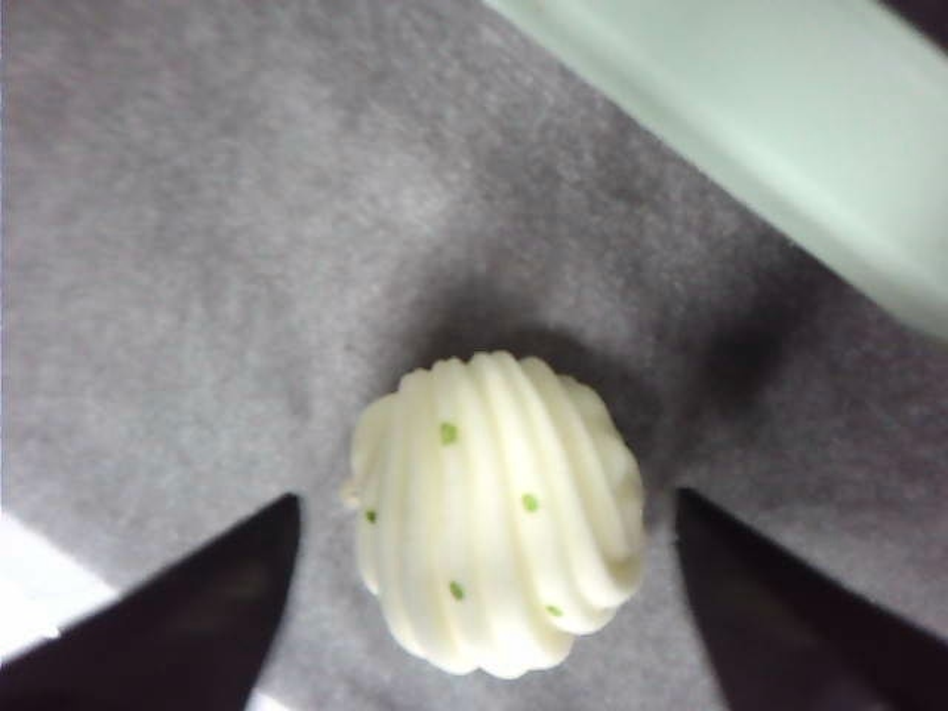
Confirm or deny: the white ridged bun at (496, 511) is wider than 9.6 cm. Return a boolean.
false
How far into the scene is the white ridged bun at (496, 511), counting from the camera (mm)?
102 mm
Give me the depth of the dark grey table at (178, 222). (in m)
0.130 m
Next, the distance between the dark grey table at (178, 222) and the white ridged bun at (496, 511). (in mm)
84 mm
